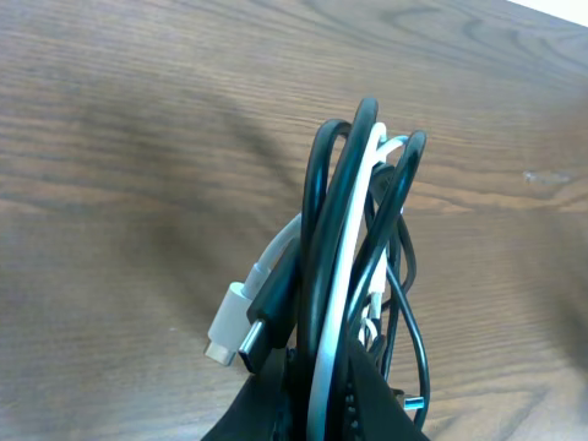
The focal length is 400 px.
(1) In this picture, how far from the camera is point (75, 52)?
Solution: 31.0 centimeters
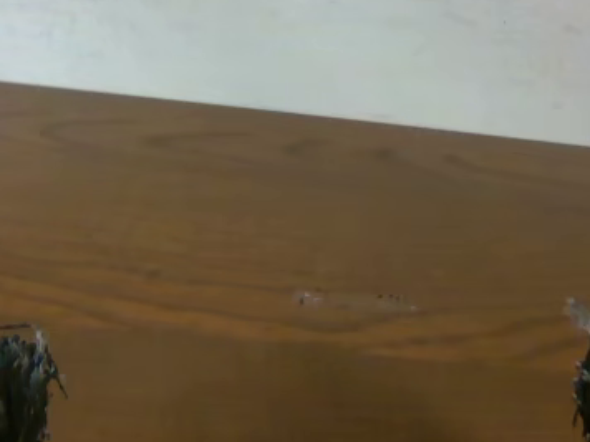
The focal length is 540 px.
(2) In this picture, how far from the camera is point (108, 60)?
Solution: 58.7 centimeters
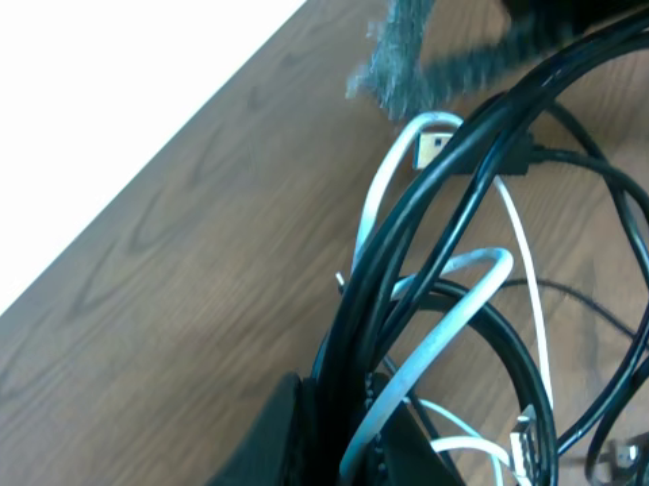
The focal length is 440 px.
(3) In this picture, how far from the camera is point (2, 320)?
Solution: 51.9 centimeters
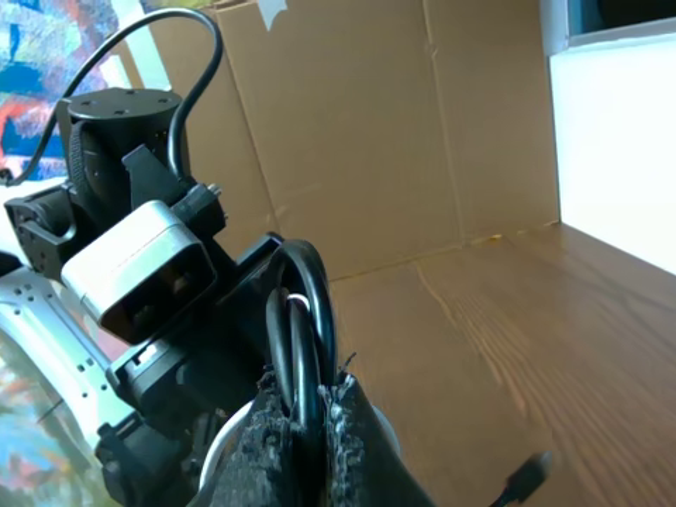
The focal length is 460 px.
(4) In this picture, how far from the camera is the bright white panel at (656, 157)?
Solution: 75.0 centimeters
